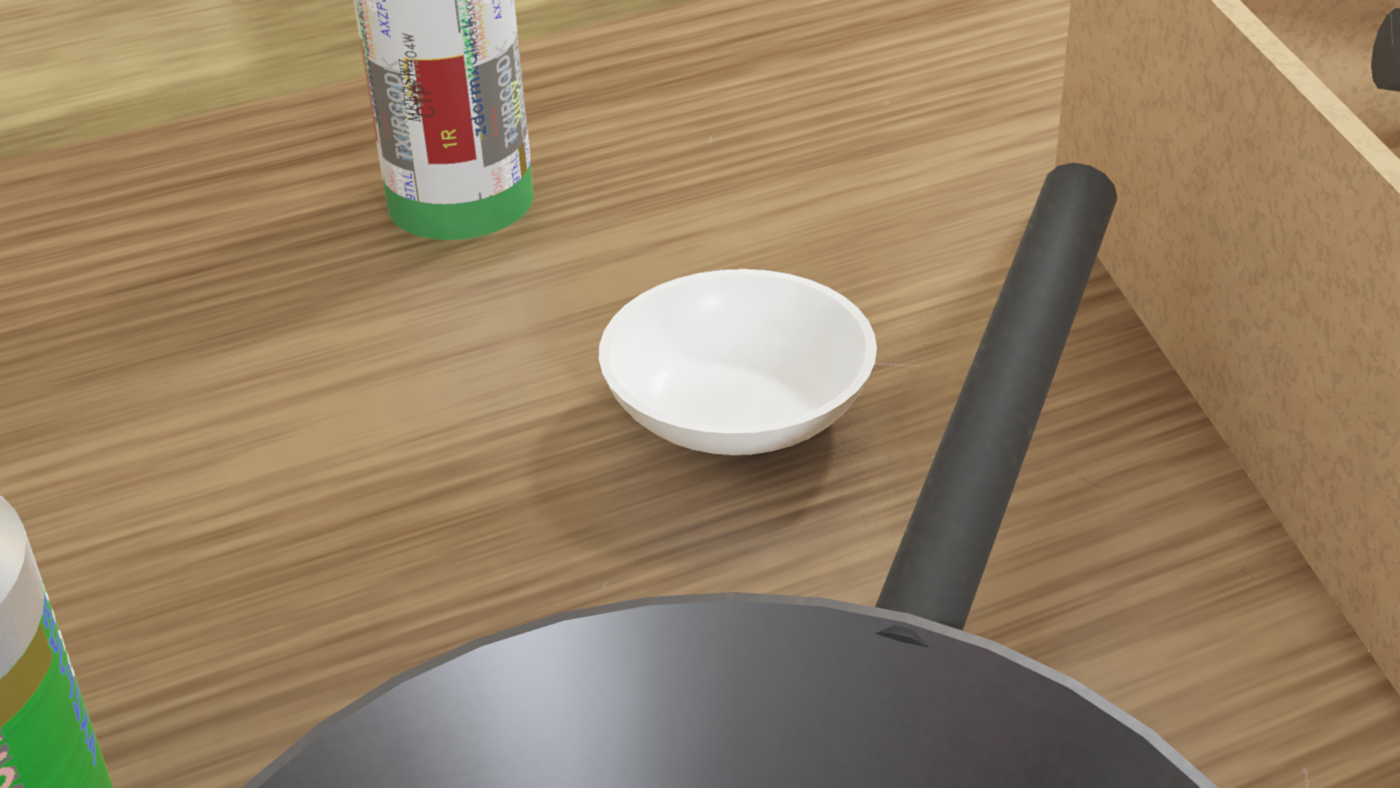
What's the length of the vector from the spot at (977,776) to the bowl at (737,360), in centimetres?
Estimated: 19.3 cm.
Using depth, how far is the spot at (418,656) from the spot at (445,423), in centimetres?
Around 10.0 cm.
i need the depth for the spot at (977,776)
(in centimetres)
Estimated at 42.7 cm.
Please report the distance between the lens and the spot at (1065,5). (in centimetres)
It's roughly 78.4 cm from the lens.
